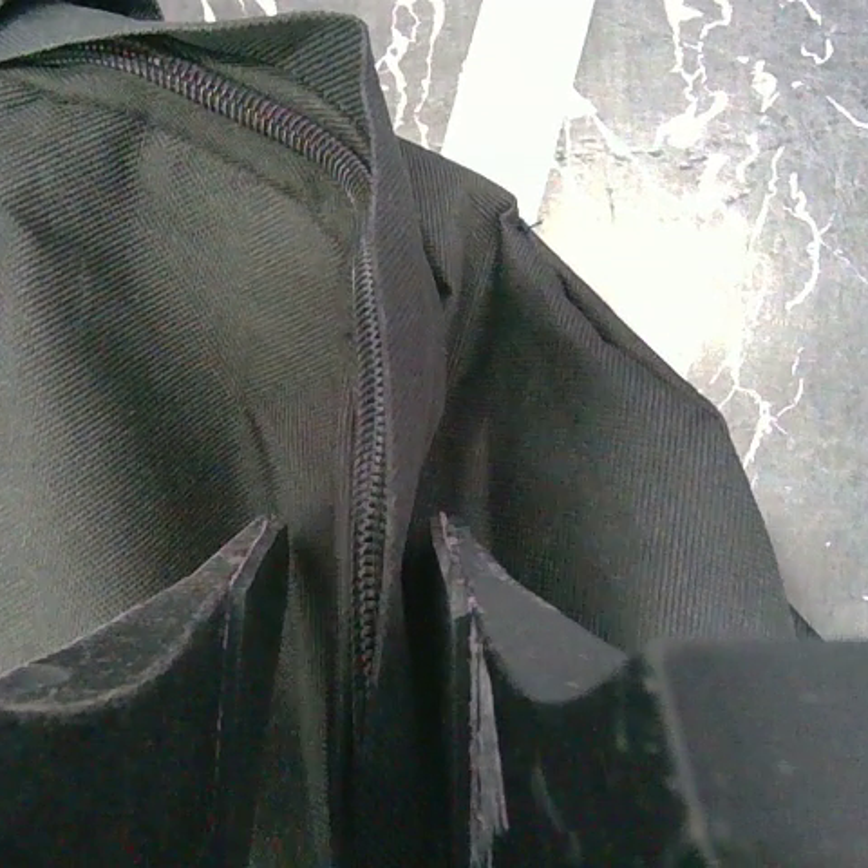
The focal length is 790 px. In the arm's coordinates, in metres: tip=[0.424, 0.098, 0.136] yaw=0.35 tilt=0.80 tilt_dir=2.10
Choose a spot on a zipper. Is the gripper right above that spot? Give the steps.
Zipper: pixel (366, 360)
Where the gripper would land: (430, 461)
Error right in the picture ≈ 0.005 m, after correcting for the viewing angle (in raw pixels, the point is left of the landing spot)
Error up in the picture ≈ 0.033 m
Picture right, in the arm's axes = (cos(yaw), sin(yaw)) = (cos(0.35), sin(0.35)) = (0.939, 0.343)
Picture up, in the arm's axes = (-sin(yaw), cos(yaw)) = (-0.343, 0.939)
Move = error right * picture right + error up * picture up = 0.005 * (0.939, 0.343) + 0.033 * (-0.343, 0.939) = (-0.007, 0.033) m
Goal = tip + move = (0.424, 0.098) + (-0.007, 0.033) = (0.417, 0.131) m
Distance to move = sqrt((-0.007)^2 + 0.033^2) = 0.034 m
Lined up (within 0.02 m)? 0.034 >= 0.02, so no
